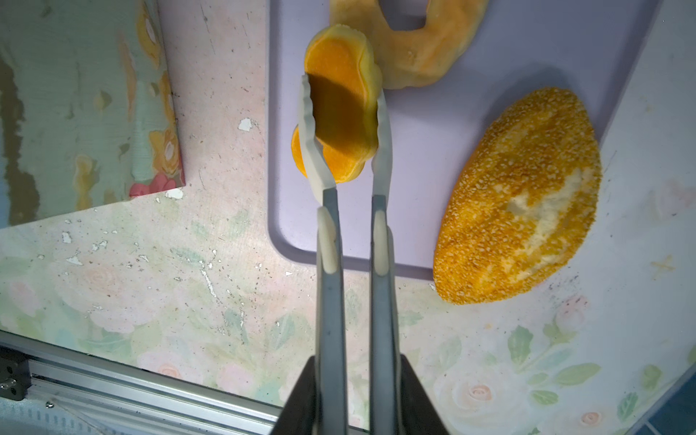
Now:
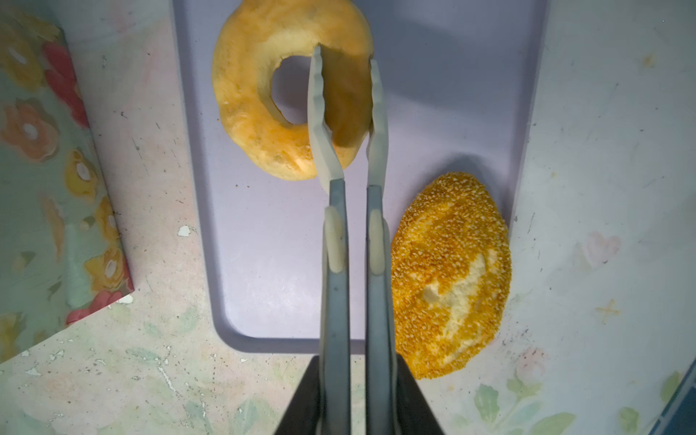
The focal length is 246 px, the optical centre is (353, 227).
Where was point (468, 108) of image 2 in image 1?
[579, 15]
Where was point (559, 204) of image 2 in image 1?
[645, 145]
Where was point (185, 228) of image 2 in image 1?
[246, 122]
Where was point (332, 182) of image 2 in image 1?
moved
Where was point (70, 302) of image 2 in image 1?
[133, 173]
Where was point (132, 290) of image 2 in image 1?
[183, 184]
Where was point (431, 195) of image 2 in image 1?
[529, 105]
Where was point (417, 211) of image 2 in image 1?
[510, 121]
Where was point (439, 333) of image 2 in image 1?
[520, 247]
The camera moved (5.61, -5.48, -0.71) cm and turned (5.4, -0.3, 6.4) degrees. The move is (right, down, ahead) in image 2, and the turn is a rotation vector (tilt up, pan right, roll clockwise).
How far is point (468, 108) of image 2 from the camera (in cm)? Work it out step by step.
Same point in image 1: (579, 15)
Lens distortion: small, but non-square pixels can throw off triangulation
Estimated depth ≈ 19.9 cm
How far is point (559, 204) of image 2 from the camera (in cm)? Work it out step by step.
Same point in image 1: (645, 145)
Lens distortion: small
Corrected for the turn = (645, 145) rotated by (-5.4, 0.3, -6.4) degrees = (629, 139)
Disparity in x = 629 - 559 = 70 px
Pixels from centre = 629 - 353 = 276 px
Depth = (focal length * move right - pixels from centre * move ahead) / disparity = (246 * 5.61 - 276 * (-0.71)) / 70 = (1380.06 - (-195.96)) / 70 = 1576.02 / 70 = 22.5 cm
